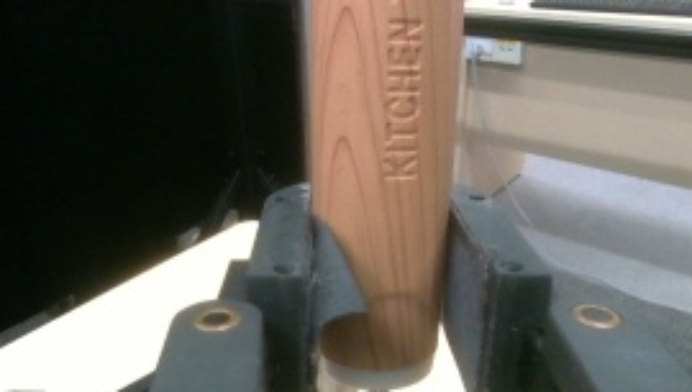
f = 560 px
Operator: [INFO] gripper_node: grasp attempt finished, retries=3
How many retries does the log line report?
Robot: The log line reports 3 retries.
Operator: Distance from camera to the spot at (x=378, y=78): does it exceed 0.1 ft?
Robot: Yep.
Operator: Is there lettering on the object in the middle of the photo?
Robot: Yes, there is.
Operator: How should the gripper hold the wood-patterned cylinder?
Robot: Grip it evenly from both sides with gentle pressure so it doesn't slip or get crushed.
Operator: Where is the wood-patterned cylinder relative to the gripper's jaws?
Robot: Between the two jaws
Operator: Next, the distance between the spot at (x=152, y=211) and the spot at (x=378, y=78). Give it in feet.
Robot: About 4.2 ft.
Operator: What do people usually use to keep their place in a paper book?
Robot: A bookmark
